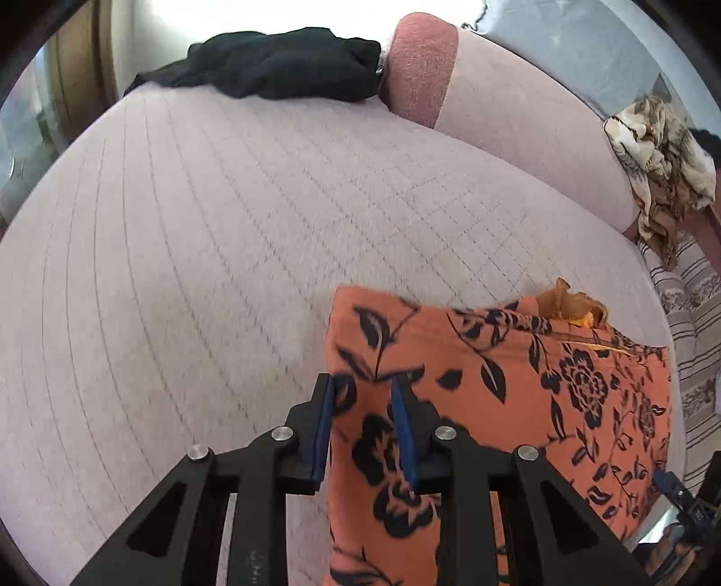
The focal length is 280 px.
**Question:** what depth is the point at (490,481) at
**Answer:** In this image, the depth of the point at (490,481) is roughly 5.9 cm.

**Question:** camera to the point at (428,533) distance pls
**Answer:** The camera depth at the point at (428,533) is 10.4 cm.

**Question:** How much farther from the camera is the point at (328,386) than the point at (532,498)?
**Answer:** Measured from the camera, the point at (328,386) sits behind the point at (532,498) by 6.4 cm.

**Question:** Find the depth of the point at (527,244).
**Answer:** The depth of the point at (527,244) is 27.5 cm.

